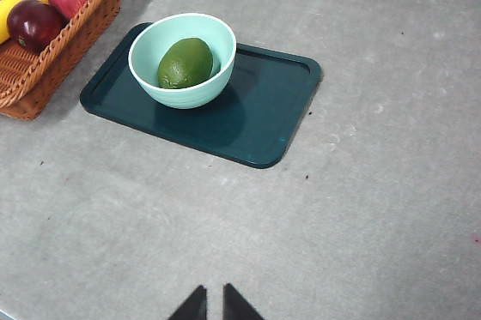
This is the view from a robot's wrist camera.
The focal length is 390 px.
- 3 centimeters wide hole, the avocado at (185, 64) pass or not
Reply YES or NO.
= NO
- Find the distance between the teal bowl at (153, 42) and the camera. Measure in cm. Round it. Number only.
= 44
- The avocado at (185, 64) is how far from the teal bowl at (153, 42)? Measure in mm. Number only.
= 58
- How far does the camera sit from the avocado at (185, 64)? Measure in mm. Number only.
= 410
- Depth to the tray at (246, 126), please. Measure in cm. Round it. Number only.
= 44
